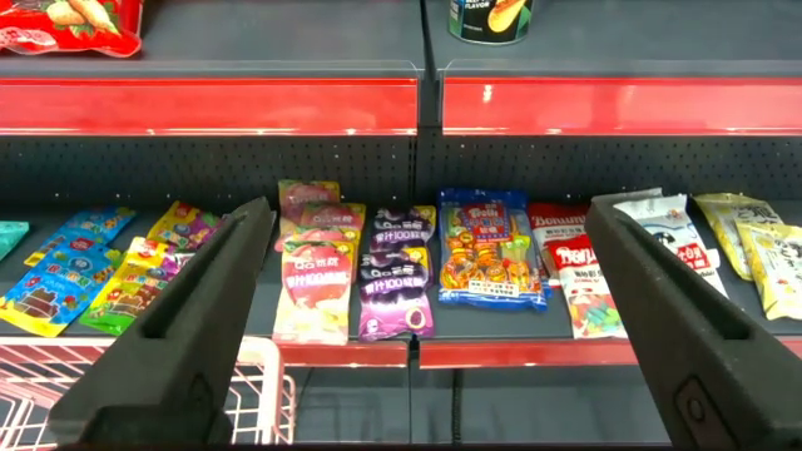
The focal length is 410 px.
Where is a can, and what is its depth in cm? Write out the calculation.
Position in the image: (485, 20)
Opposite edges: (449, 22), (529, 22)
Size in pixels = 529 - 449 = 80 px
Physical size ~ 6.2 cm
Distance from the camera = focal length * physical size / size in pixels = 410 * 6.2 / 80 = 31.8 cm
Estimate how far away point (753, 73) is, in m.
0.273
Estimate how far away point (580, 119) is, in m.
0.287
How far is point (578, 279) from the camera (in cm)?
63.0
